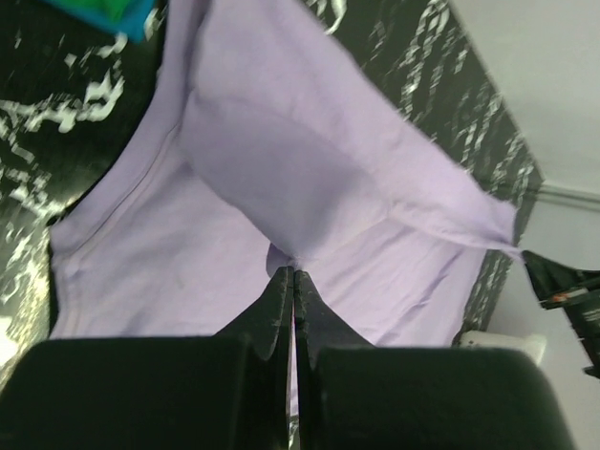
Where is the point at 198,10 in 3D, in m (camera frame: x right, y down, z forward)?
(-0.063, -0.133, 0.230)

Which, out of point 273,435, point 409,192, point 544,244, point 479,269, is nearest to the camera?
point 273,435

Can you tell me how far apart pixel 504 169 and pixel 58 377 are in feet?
2.371

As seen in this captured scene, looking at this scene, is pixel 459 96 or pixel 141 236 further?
pixel 459 96

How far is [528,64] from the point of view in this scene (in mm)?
460

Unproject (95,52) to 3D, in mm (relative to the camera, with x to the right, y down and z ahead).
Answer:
(-111, -94, 200)

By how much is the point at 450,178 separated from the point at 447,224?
0.065m

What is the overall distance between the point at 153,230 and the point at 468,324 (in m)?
0.669

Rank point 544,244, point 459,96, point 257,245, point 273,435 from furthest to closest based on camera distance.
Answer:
point 544,244, point 459,96, point 257,245, point 273,435

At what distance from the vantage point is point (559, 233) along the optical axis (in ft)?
2.746

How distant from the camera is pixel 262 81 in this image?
0.896 feet

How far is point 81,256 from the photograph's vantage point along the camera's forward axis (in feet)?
0.726

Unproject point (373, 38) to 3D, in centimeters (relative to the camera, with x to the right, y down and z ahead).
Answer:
(6.7, -17.0, 34.0)

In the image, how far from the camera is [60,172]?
0.204 meters

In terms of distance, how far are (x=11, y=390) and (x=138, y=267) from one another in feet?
0.761

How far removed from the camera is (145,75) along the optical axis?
22.0cm

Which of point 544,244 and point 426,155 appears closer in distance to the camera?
point 426,155

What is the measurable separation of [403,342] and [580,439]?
1.665 feet

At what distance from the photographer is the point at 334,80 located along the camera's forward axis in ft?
1.047

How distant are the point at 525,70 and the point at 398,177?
23.7 centimetres

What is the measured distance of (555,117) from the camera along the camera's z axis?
21.85 inches

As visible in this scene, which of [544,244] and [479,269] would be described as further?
[544,244]

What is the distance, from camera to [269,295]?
0.110 m
